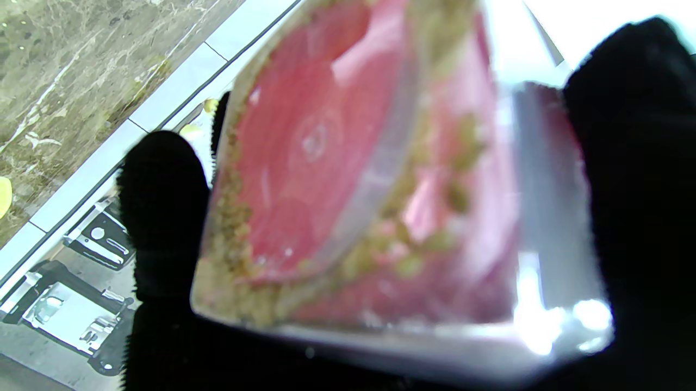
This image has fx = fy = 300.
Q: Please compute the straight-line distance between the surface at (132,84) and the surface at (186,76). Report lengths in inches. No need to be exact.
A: 9
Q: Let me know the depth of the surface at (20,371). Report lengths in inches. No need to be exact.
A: 19
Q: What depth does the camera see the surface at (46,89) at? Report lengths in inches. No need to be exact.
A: 11
